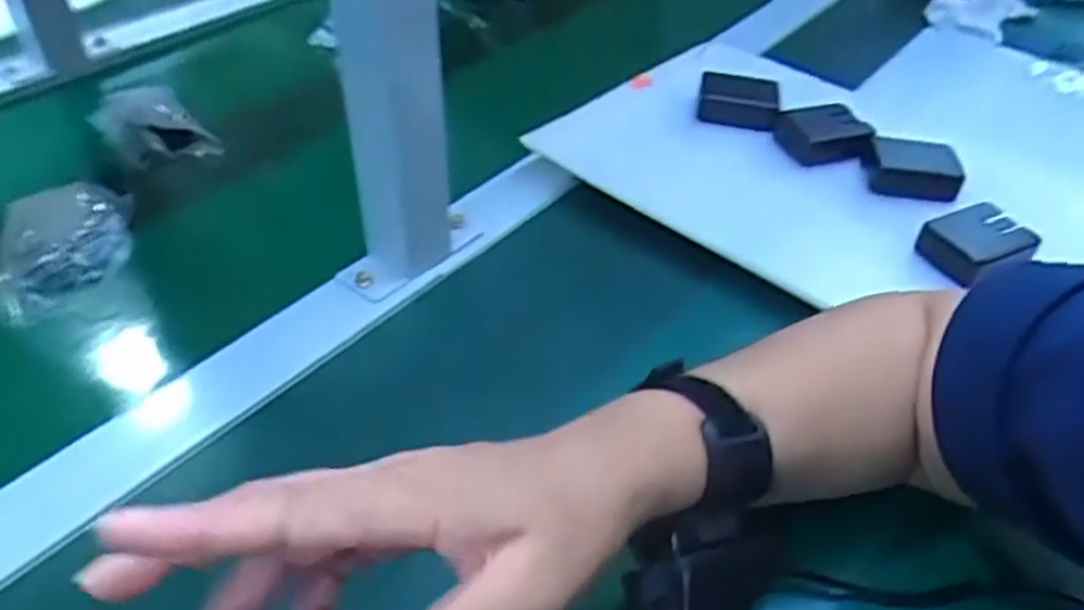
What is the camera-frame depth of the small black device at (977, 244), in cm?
50.6
